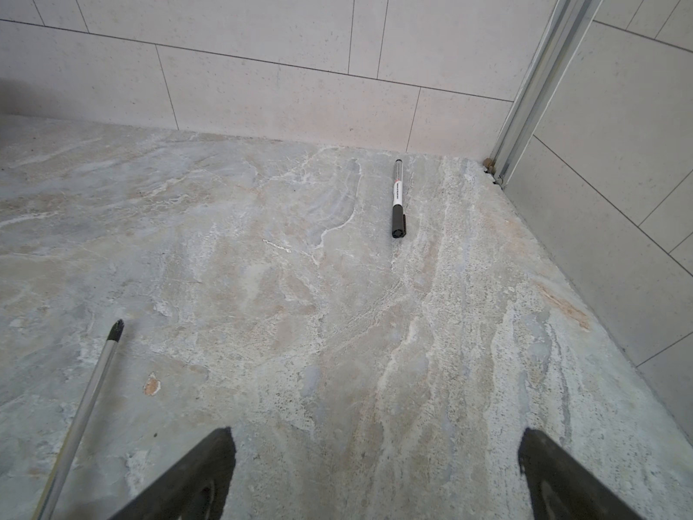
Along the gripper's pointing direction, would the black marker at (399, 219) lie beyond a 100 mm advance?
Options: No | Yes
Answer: Yes
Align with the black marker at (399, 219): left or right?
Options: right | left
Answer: right
